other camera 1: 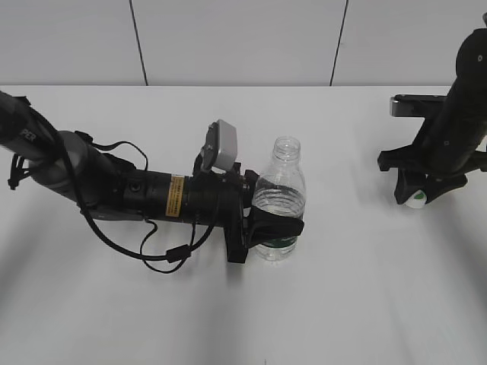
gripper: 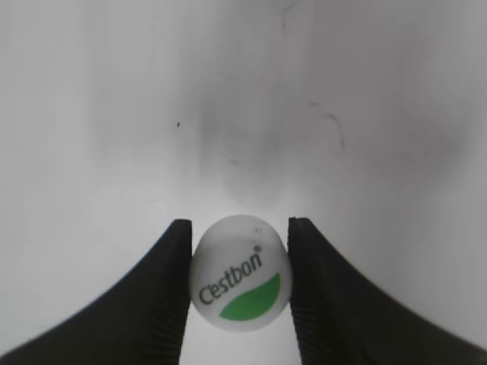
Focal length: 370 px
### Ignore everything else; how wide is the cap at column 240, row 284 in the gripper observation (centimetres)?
2.9

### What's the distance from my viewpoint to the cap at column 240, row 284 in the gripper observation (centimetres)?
10.4

